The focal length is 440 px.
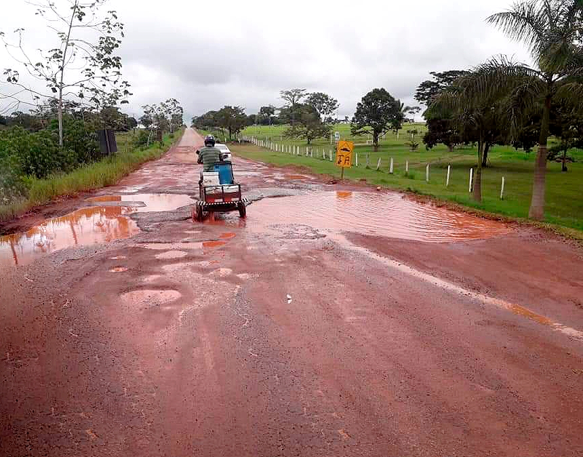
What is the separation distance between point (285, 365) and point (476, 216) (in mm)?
9849

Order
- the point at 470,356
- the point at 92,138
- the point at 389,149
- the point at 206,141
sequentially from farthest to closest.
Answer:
the point at 389,149, the point at 92,138, the point at 206,141, the point at 470,356

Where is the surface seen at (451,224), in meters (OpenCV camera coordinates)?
(4.13, -0.11, 11.27)

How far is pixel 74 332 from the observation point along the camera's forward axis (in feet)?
16.0

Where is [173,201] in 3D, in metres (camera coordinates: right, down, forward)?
(-3.86, -0.87, 14.26)

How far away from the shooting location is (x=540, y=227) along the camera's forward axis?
34.1ft

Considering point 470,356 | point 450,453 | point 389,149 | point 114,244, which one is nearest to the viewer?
point 450,453

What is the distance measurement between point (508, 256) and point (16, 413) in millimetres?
7777

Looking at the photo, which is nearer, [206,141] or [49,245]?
[49,245]

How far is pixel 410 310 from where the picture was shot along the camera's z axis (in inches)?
217

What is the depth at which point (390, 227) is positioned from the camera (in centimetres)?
1065

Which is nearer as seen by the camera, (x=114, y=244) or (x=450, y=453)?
(x=450, y=453)

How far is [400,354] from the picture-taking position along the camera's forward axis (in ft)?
14.5

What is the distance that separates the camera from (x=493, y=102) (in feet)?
44.5

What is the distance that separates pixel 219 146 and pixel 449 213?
7.16m

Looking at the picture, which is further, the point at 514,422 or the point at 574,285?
the point at 574,285

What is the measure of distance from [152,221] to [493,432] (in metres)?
9.31

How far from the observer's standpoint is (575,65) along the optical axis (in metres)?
11.3

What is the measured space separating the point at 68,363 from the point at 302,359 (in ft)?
7.46

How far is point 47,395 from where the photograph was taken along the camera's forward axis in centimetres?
373

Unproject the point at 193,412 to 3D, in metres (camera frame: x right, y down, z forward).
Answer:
(-0.78, 1.47, 3.50)

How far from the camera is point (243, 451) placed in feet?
10.2

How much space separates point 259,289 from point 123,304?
1.80 m
